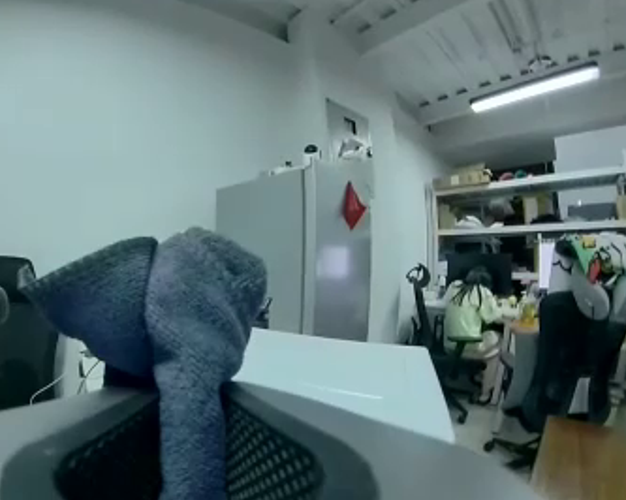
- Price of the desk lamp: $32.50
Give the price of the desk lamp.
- $32.50
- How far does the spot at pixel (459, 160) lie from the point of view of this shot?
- Roughly 3.85 m
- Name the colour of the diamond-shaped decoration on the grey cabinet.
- red
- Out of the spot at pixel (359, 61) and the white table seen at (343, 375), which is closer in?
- The white table seen at (343, 375)
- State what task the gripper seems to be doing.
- handling a cloth
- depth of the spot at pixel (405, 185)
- Roughly 2.86 m
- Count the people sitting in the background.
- one
